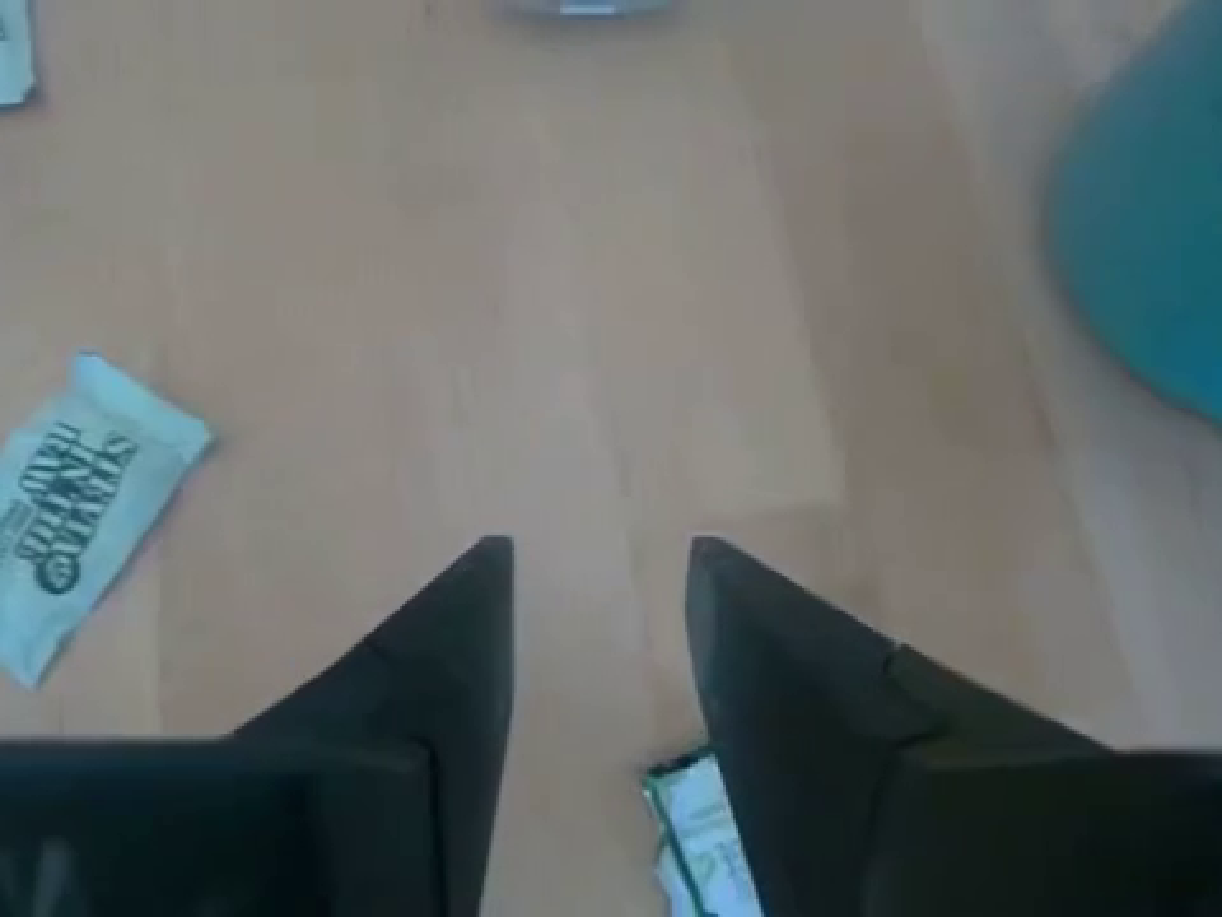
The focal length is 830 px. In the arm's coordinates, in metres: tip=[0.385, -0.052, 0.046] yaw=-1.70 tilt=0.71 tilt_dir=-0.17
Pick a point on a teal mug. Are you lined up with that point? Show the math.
Teal mug: pixel (1190, 215)
Going straight down, the gripper lands at: (561, 646)
Offset right in the image: about 0.114 m
Offset up in the image: about 0.072 m
Image right, in the arm's axes = (cos(yaw), sin(yaw)) = (cos(-1.70), sin(-1.70)) = (-0.129, -0.992)
Image up, in the arm's axes = (-sin(yaw), cos(yaw)) = (0.992, -0.129)
Move = offset right * image right + offset up * image up = 0.114 * (-0.129, -0.992) + 0.072 * (0.992, -0.129) = (0.057, -0.122) m
New position = tip + move = (0.385, -0.052) + (0.057, -0.122) = (0.442, -0.174) m
Distance to move = sqrt(0.057^2 + (-0.122)^2) = 0.135 m
Lined up (within 0.02 m)? 0.135 >= 0.02, so no
